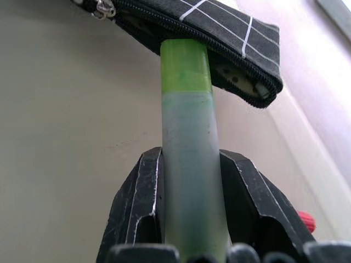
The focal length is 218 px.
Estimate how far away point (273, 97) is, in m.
0.107
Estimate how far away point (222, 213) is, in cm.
7.9
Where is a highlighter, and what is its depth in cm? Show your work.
Position in the image: (184, 114)
Endpoints: (162, 152), (218, 150)
Span in the image = √((218 − 162)² + (152 − 150)²) = 56 px
Actual span ≈ 2.3 cm
Depth = focal length × actual span ÷ span in the image = 218 × 2.3 ÷ 56 = 9.0 cm
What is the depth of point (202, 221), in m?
0.076
